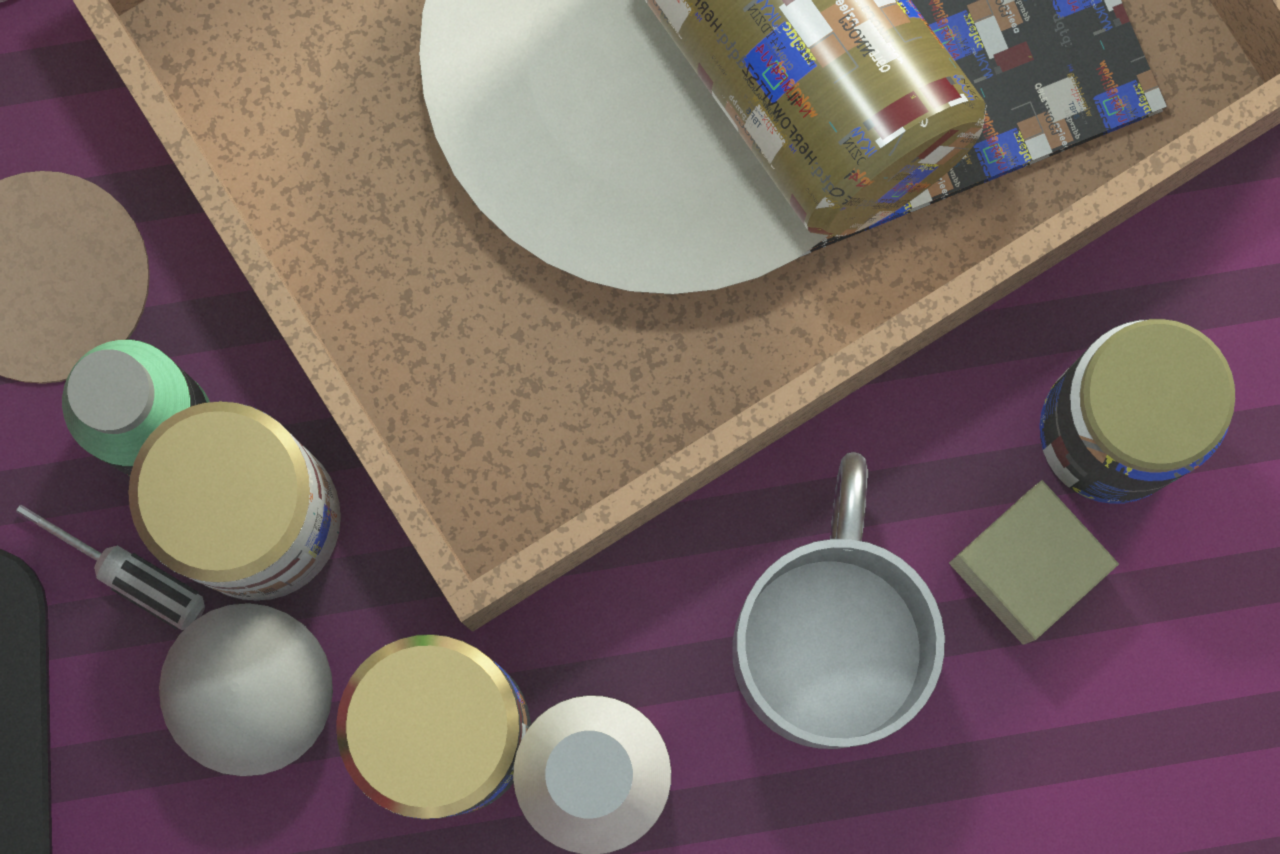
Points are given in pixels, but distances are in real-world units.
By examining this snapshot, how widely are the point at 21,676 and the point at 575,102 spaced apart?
0.317m

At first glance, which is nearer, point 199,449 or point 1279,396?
point 199,449

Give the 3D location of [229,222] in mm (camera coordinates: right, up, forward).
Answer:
(-156, 78, 1209)

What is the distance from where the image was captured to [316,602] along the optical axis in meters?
1.268

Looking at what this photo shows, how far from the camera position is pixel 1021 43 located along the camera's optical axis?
4.196 feet

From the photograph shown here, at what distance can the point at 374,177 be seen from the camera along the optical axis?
4.213 feet

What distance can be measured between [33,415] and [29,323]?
0.037m

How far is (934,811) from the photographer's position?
1258mm

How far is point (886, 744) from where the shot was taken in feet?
4.136

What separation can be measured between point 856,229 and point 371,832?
0.306m

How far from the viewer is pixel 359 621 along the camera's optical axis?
1267 millimetres

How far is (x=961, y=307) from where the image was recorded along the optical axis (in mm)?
1206

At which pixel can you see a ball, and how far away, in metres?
[245, 689], 1.198 metres

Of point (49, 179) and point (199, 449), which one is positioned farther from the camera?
point (49, 179)

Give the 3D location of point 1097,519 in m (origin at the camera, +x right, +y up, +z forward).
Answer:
(0.183, -0.037, 1.270)

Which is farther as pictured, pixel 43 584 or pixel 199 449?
pixel 43 584

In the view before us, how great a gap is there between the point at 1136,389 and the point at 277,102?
37.3 cm

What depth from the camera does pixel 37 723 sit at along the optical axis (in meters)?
1.253

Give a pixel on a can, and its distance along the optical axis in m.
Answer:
[431, 727], 1.141 m
